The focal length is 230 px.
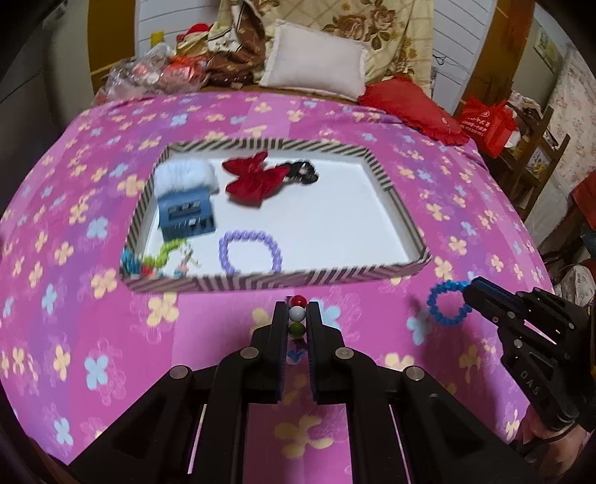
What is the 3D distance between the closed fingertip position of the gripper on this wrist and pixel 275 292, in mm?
97

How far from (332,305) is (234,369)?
170 mm

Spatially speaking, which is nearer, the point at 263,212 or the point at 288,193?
the point at 263,212

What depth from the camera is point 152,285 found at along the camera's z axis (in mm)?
183

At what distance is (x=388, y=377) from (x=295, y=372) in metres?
0.139

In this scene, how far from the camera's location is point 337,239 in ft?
0.900

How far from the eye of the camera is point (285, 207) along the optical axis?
29.0cm

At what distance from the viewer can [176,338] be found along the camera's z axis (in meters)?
0.180

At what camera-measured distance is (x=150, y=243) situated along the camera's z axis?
0.746ft

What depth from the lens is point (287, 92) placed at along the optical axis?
0.687 metres

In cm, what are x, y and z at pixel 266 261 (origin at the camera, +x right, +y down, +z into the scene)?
(-3.4, 1.2, 24.0)

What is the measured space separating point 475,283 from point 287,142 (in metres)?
0.313

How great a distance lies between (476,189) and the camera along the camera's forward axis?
45.9cm

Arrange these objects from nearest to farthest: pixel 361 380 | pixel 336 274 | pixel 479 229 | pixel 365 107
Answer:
pixel 361 380 < pixel 336 274 < pixel 479 229 < pixel 365 107

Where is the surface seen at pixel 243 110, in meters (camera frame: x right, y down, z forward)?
(-0.131, -0.332, 0.460)

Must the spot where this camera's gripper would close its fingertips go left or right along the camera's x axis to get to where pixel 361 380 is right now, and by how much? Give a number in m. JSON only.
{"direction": "right", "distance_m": 0.020}

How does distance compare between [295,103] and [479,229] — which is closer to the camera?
[479,229]

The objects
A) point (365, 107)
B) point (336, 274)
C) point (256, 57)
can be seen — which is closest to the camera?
point (336, 274)

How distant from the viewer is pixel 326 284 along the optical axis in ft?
0.767

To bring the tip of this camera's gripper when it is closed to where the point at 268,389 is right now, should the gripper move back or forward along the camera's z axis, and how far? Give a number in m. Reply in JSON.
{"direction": "back", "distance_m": 0.068}

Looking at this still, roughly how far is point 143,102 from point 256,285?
2.360 ft

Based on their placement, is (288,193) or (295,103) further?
(295,103)

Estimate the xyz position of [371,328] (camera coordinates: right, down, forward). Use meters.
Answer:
(0.075, 0.081, 0.217)

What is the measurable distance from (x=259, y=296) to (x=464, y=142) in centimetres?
85.0

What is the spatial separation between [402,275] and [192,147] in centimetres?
34.6

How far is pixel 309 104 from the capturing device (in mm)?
519

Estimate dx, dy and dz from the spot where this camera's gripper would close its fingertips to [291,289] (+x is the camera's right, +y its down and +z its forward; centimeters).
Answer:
(-0.7, 0.4, 9.8)
